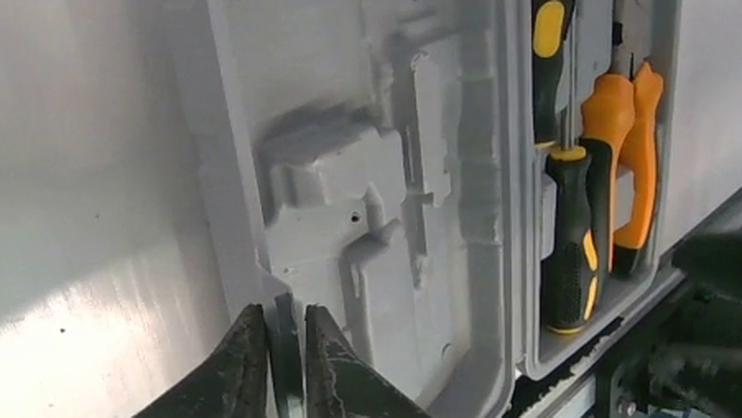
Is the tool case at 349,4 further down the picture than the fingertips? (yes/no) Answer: No
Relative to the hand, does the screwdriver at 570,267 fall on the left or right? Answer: right
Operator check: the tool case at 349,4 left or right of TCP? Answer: right
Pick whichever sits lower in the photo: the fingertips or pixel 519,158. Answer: The fingertips
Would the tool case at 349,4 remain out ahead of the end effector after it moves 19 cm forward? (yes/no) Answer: No
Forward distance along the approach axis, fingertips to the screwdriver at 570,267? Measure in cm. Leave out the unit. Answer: 8.6
